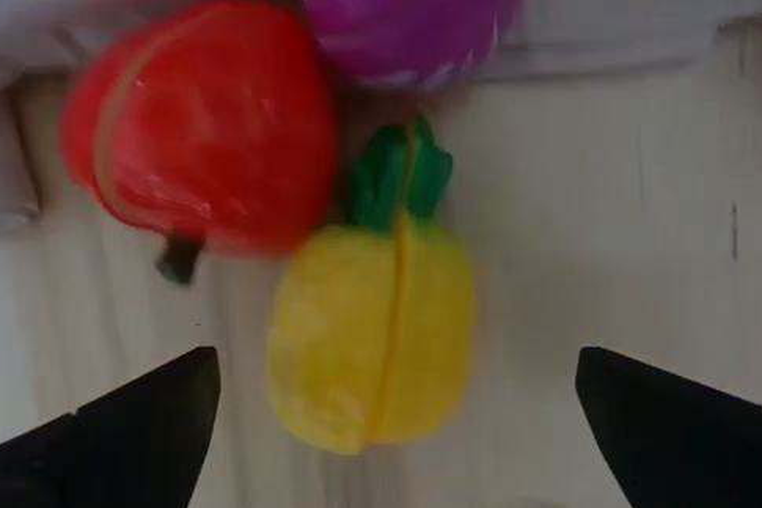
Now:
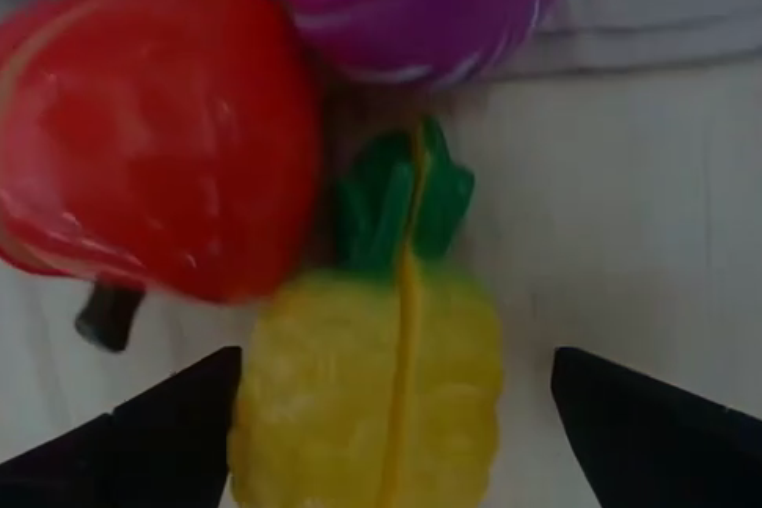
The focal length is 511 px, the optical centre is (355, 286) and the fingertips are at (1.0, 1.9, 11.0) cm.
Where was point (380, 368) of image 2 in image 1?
[380, 298]
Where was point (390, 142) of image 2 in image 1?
[388, 131]
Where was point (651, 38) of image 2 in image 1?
[590, 52]
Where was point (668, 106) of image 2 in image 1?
[606, 105]
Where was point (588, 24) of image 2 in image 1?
[543, 40]
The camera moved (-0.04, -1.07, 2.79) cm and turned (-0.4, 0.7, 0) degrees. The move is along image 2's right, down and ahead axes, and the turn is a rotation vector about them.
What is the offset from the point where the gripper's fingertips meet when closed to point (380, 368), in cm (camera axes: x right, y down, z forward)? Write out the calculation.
In image 1: (380, 298)
Lens distortion: small
Corrected for the turn = (380, 298) rotated by (0.4, -0.7, 0) degrees = (374, 294)
Disparity in y = 294 − 368 = -74 px
Pixels from centre = 294 − 286 = 8 px
Depth = (focal length × move down − pixels from centre × move ahead) ÷ disparity = (511 × (-1.07) − 8 × 2.79) ÷ (-74) = (-546.77 − 22.32) ÷ (-74) = -569.09 ÷ (-74) = 7.7 cm
Right of the camera = (x − centre x) × depth ÷ focal length = (380 − 355) × 7.7 ÷ 511 = 0.4 cm
Down from the camera = (y − centre y) × depth ÷ focal length = (368 − 286) × 7.7 ÷ 511 = 1.2 cm
From the fingertips = (right, down, depth) − fingertips = (0.4, 1.2, 7.7) − (1.0, 1.9, 11.0) = (-0.6, -0.7, -3.3) cm
Between the fingers? maybe
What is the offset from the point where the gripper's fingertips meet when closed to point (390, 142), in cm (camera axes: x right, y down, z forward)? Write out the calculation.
In image 1: (388, 131)
Lens distortion: small, but the point shifts too little to triangulate reliably
Depth ≈ 9.1 cm
Right of the camera = (x − centre x) × depth ÷ focal length = (390 − 355) × 9.1 ÷ 511 = 0.6 cm
Down from the camera = (y − centre y) × depth ÷ focal length = (142 − 286) × 9.1 ÷ 511 = -2.6 cm
From the fingertips = (right, down, depth) − fingertips = (0.6, -2.6, 9.1) − (1.0, 1.9, 11.0) = (-0.4, -4.5, -1.9) cm
Between the fingers? no
